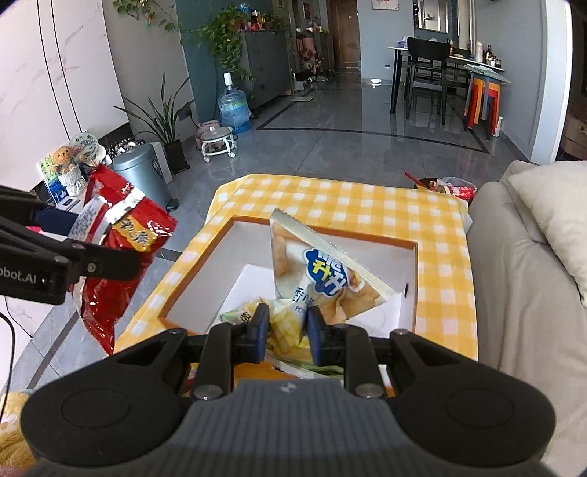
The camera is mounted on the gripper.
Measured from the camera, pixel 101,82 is 1.22 meters away.
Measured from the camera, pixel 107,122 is 1.37 meters away.
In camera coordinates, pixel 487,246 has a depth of 0.63 meters.
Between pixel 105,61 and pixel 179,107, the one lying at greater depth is pixel 179,107.
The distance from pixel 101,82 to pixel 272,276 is 1.79 meters.
